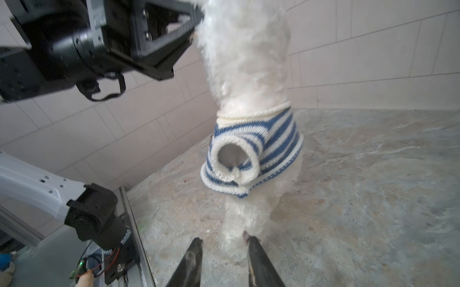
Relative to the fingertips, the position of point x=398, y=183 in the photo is higher.
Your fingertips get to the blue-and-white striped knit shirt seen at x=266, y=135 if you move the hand 4 cm to the right, 4 cm up and 8 cm forward.
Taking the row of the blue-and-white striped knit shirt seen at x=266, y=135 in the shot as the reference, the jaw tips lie below it.
